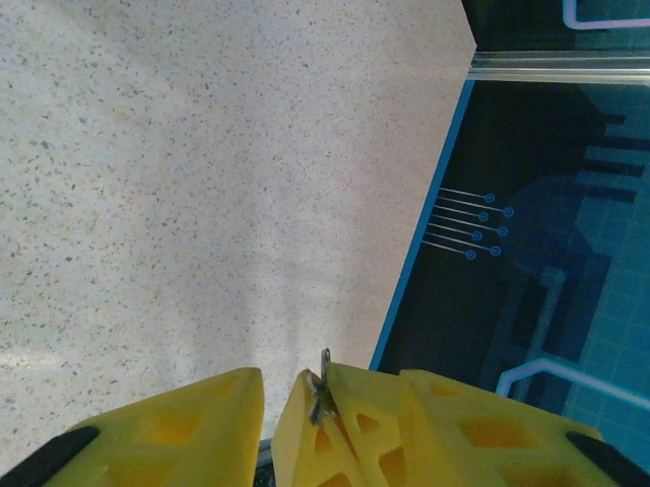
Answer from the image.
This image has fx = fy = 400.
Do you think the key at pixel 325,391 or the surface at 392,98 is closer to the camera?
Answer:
The key at pixel 325,391 is closer.
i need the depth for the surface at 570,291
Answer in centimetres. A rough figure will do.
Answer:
Roughly 63 centimeters.
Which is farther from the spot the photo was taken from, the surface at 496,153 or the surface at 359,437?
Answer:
The surface at 496,153.
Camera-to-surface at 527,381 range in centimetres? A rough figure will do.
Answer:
Estimated at 63 centimeters.
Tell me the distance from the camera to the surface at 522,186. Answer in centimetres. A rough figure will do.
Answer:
It's 70 centimeters away.
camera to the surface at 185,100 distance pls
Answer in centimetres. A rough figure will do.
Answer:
Maybe 30 centimeters.
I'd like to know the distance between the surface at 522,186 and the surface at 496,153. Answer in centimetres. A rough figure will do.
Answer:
approx 8 centimeters
